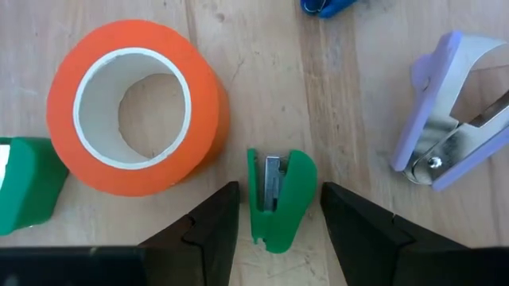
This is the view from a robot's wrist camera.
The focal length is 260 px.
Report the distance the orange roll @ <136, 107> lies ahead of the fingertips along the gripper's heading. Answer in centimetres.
0.9 centimetres

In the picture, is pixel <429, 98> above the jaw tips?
yes

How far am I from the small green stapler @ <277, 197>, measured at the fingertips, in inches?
0.3 inches

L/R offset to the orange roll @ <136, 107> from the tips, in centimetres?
6.0 centimetres left

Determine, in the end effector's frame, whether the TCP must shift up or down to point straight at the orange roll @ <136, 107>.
up

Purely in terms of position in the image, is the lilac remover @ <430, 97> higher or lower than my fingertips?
higher

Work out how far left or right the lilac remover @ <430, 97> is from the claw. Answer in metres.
0.052 metres right

